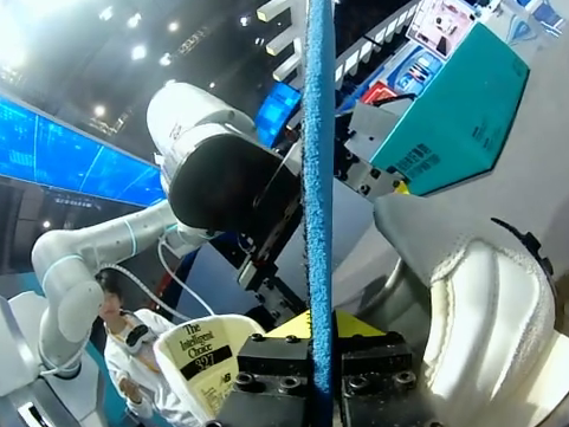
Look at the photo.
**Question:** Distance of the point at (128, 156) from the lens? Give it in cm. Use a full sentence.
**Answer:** The estimated depth of the point at (128, 156) from the camera is 481.6 centimetres.

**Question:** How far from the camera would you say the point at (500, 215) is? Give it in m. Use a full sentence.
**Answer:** The point at (500, 215) has a depth from the camera of 0.178 metres.

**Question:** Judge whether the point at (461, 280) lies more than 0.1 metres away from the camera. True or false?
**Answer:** False.

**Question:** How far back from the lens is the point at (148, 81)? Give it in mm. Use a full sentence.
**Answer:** The point at (148, 81) is at a depth of 4188 millimetres.

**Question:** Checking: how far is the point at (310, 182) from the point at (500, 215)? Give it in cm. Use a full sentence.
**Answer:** distance from the point at (310, 182) to the point at (500, 215) is roughly 23.1 centimetres

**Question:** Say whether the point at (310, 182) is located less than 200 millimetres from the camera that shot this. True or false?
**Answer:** True.

